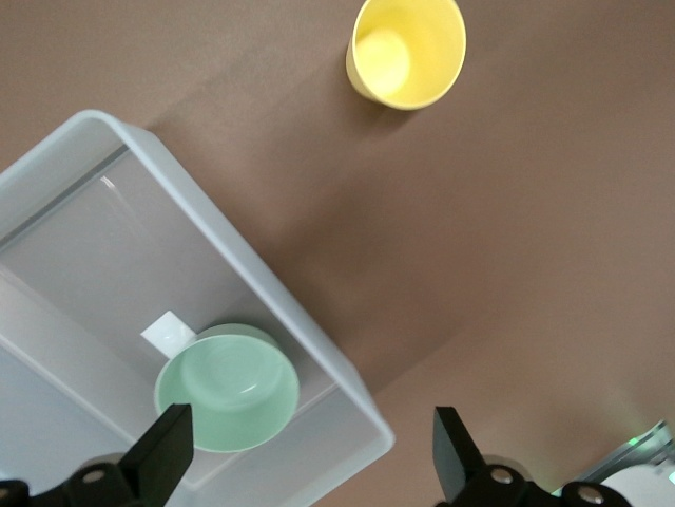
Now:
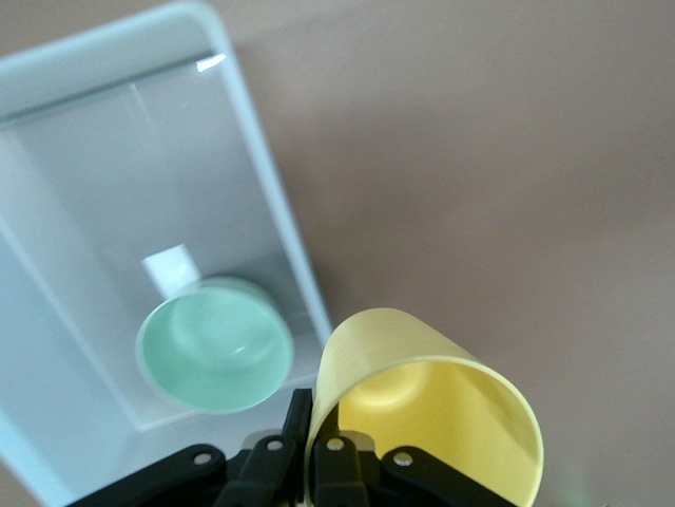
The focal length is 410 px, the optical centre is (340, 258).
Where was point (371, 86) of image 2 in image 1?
[281, 118]
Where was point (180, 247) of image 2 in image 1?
[168, 314]
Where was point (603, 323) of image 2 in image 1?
[581, 254]
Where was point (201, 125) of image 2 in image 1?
[149, 202]
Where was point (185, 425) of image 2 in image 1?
[228, 471]
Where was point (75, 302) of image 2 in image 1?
[95, 390]
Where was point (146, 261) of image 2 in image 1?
[143, 334]
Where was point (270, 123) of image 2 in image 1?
[207, 180]
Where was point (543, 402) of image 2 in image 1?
[555, 346]
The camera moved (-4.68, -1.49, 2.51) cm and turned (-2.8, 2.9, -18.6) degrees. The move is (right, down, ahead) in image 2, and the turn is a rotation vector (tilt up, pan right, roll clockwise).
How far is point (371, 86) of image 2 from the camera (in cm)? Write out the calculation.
Match in image 1: (281, 118)
Lens distortion: small
Without the rotation = (281, 118) rotated by (2.8, -2.9, 18.6) degrees = (311, 79)
Disparity in x = 311 − 371 = -60 px
Pixels from centre = 311 − 340 = -29 px
Depth = (focal length × move right − pixels from centre × move ahead) / disparity = (410 × (-4.68) − (-29) × 2.51) / (-60) = (-1918.8 − (-72.79)) / (-60) = -1846.01 / (-60) = 30.8 cm
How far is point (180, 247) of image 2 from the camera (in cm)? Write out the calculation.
Match in image 1: (168, 314)
Lens distortion: small
Without the rotation = (168, 314) rotated by (2.8, -2.9, 18.6) degrees = (138, 233)
Disparity in x = 138 − 180 = -42 px
Pixels from centre = 138 − 340 = -202 px
Depth = (focal length × move right − pixels from centre × move ahead) / disparity = (410 × (-4.68) − (-202) × 2.51) / (-42) = (-1918.8 − (-507.02)) / (-42) = -1411.78 / (-42) = 33.6 cm
